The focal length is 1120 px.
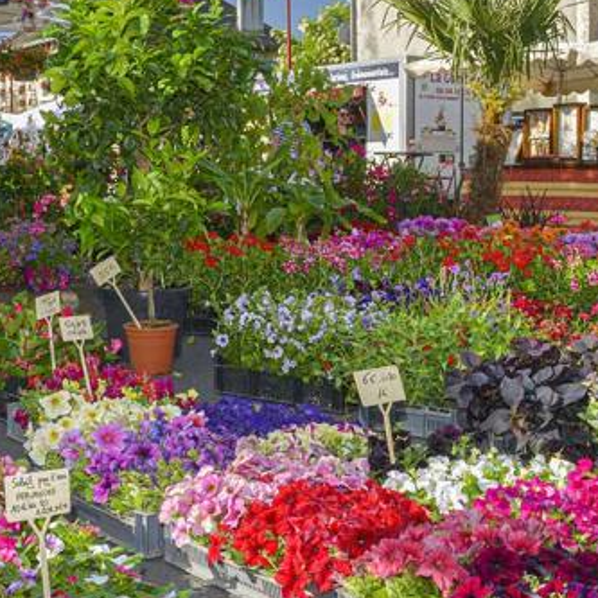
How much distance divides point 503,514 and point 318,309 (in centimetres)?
298

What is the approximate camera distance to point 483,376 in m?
5.11

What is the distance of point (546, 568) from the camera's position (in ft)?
10.1

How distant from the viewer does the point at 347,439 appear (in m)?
4.78

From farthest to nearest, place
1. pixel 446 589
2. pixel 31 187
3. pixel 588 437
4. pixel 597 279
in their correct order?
pixel 31 187
pixel 597 279
pixel 588 437
pixel 446 589

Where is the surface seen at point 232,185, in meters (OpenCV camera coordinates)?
(-0.47, -0.81, 7.97)

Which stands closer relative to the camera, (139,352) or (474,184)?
(139,352)

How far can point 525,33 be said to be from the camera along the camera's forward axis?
40.0 ft

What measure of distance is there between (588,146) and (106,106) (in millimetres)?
8842

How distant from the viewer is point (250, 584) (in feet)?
12.8

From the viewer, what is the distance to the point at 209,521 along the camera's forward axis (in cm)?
389

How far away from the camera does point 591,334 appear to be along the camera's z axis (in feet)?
21.0

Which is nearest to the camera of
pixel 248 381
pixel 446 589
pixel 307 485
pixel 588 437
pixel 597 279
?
pixel 446 589

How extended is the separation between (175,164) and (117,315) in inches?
58.5

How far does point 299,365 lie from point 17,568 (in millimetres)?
3201

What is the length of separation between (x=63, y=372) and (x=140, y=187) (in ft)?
4.79

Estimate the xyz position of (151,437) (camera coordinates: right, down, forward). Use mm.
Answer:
(-624, 587, 4722)

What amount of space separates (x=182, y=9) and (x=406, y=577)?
16.2ft

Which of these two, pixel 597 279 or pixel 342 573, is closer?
pixel 342 573

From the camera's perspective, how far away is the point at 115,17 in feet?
22.6

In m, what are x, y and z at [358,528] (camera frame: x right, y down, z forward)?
(0.18, 0.71, 3.51)

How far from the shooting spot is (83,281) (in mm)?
10309

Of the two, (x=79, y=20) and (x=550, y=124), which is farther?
(x=550, y=124)
